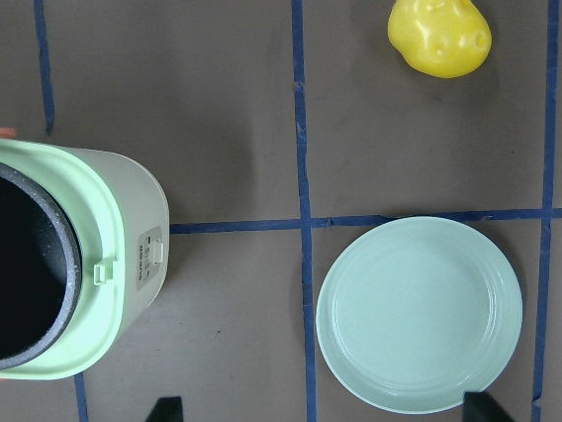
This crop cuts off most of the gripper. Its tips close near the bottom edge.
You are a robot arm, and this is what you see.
- Looking at this wrist-camera photo, should the end effector go up or down to be pointed right at the yellow pepper seen at (440, 37)?
= up
- Measure the sideways offset of the yellow pepper seen at (440, 37) from the jaws. Measure in millimetres. Digits only. Use signs: + is right.
= 117
- How far left/right must the TCP travel to sit in line with the green plate seen at (419, 306)? Measure in millimetres. Digits only. Positive means right.
= 121
- how far forward along the approach axis is the green plate seen at (419, 306) relative to the finger tips
Measure in millimetres. Digits only.
= 300
- How much more forward travel do the fingers need to be level with the yellow pepper seen at (440, 37)? Measure in millimetres. Digits only.
= 242
